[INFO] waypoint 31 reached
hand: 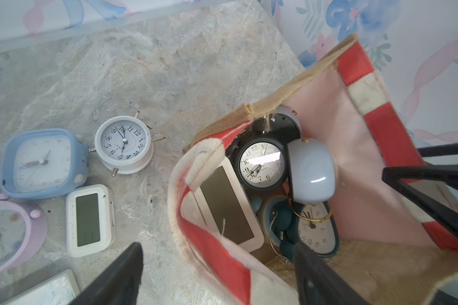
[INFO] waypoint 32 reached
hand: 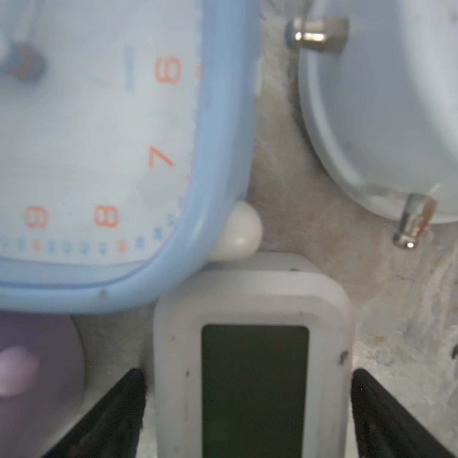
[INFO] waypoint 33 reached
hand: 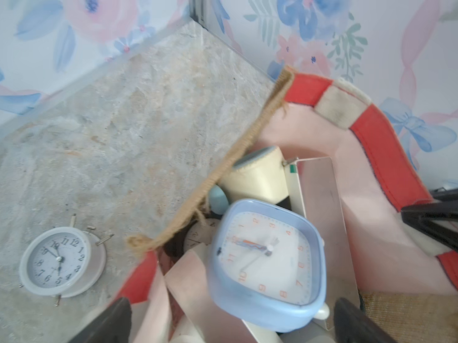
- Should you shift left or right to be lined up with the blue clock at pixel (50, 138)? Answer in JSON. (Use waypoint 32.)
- {"result": "left"}
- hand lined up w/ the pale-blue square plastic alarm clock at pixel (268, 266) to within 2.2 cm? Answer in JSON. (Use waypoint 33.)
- {"result": false}
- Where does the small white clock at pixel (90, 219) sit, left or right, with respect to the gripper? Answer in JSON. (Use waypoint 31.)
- {"result": "left"}
